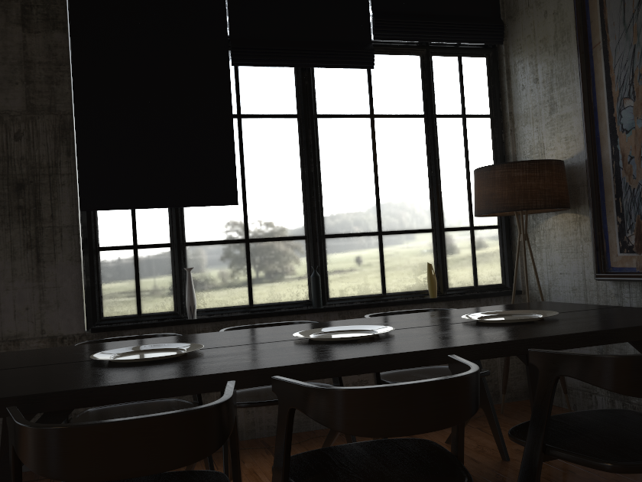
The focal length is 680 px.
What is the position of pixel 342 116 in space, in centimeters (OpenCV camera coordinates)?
(19, -108, 589)

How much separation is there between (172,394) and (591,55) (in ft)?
13.9

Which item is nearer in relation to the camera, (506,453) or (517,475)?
(517,475)

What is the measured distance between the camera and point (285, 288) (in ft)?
18.6

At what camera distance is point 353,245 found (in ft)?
19.3

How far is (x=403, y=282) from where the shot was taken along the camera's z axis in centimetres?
600

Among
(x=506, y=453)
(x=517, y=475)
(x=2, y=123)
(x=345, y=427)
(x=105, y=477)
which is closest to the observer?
(x=105, y=477)

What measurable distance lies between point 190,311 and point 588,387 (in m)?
3.26

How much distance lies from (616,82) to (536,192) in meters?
0.96

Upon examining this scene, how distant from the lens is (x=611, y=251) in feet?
16.7

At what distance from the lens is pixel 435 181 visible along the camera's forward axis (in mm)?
6106

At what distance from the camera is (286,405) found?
240cm

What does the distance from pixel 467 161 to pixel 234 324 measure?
2606 millimetres

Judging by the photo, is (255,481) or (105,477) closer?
(105,477)

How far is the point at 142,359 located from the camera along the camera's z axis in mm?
3025

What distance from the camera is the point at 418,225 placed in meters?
6.07

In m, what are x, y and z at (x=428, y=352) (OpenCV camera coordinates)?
(0.45, 0.46, 2.83)

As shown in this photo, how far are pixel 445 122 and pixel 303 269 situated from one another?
1.91 metres

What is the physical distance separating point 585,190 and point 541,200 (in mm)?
486

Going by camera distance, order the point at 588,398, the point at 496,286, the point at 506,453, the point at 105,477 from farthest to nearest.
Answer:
the point at 496,286 → the point at 588,398 → the point at 506,453 → the point at 105,477

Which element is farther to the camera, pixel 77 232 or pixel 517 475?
pixel 77 232

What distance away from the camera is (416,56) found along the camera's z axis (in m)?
6.14

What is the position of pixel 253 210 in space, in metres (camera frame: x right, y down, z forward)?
(-0.56, -0.25, 5.62)
